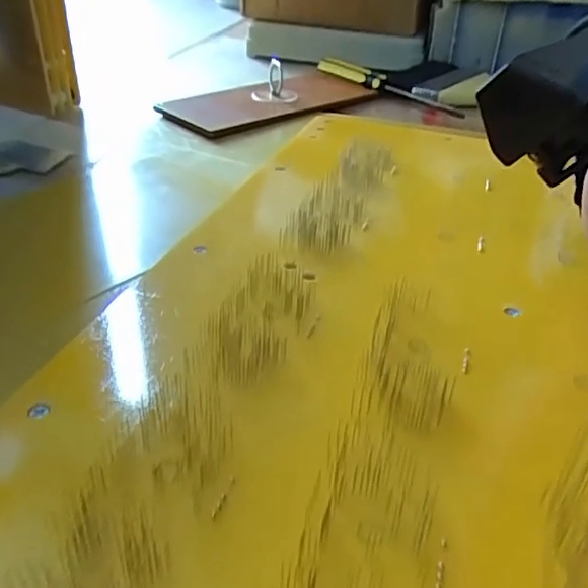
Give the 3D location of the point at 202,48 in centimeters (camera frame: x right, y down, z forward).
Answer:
(-10.0, -26.8, 64.1)

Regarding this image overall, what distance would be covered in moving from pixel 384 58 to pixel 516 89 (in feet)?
1.47

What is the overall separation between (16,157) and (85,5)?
0.71m

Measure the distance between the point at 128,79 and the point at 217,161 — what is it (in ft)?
2.61

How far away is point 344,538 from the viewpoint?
4.86 inches

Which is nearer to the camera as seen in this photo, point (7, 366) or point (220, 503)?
point (220, 503)

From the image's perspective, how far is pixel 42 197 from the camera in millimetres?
354

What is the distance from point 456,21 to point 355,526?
580 mm

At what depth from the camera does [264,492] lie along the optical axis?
0.13 metres

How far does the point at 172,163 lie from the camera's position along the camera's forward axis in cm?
39.7

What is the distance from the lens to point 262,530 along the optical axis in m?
0.12

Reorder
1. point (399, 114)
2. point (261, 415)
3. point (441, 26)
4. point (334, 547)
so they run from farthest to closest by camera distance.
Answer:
point (441, 26) → point (399, 114) → point (261, 415) → point (334, 547)

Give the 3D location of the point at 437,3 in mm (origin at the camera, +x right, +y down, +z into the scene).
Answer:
(143, -289, 585)

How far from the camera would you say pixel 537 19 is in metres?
0.55

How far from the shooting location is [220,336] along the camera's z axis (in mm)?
171

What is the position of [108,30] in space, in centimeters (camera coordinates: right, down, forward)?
(-31.7, -45.1, 100.5)

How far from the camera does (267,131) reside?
1.513 ft

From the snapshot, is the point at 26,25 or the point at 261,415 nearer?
the point at 261,415

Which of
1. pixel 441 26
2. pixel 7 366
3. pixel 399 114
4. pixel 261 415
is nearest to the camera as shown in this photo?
pixel 261 415

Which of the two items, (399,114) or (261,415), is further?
(399,114)

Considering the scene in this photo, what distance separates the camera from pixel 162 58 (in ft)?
3.35

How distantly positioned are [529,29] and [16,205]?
19.02 inches

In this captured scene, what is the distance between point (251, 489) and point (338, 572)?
0.089ft
